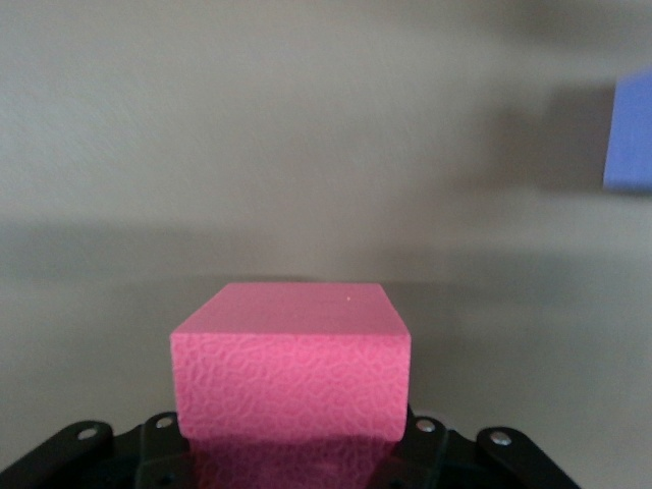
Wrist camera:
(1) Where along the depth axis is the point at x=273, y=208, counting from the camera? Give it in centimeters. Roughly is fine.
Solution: It's roughly 21 centimeters from the lens.
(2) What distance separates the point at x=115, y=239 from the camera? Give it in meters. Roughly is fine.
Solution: Around 0.20 meters.
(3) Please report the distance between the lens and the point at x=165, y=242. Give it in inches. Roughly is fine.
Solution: That's 8 inches.
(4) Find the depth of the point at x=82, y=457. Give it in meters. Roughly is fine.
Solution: 0.10 meters from the camera.
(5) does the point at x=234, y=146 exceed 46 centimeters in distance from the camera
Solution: No.
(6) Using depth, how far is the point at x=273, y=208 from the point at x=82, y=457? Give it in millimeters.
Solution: Straight line: 140 millimeters.
